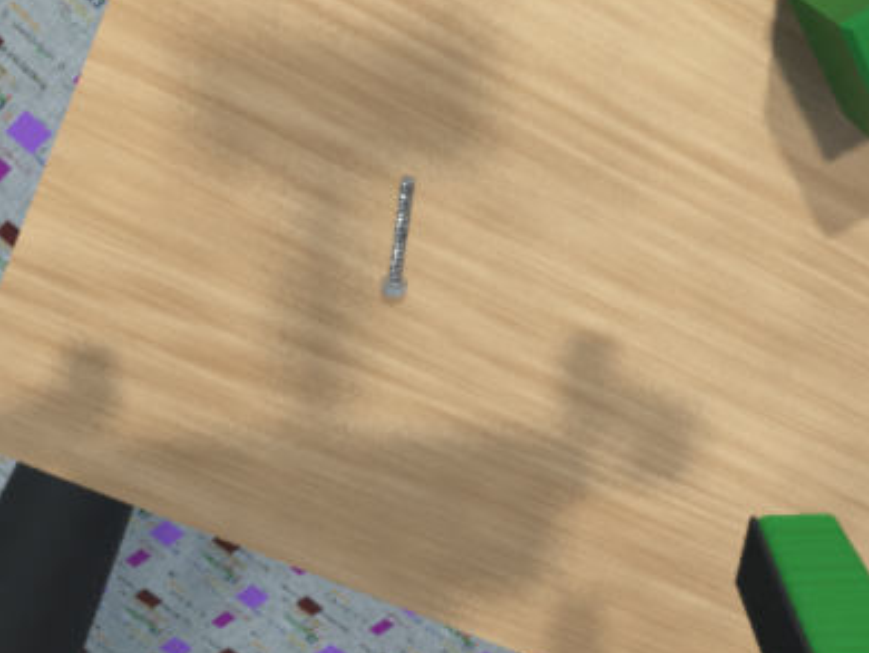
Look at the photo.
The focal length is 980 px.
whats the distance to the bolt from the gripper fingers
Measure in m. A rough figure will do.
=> around 0.10 metres
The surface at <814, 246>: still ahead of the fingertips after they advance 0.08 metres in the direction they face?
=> yes
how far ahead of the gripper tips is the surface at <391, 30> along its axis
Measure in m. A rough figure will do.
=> around 0.10 metres
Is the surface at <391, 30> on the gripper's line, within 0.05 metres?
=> yes
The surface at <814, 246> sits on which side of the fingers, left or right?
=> right
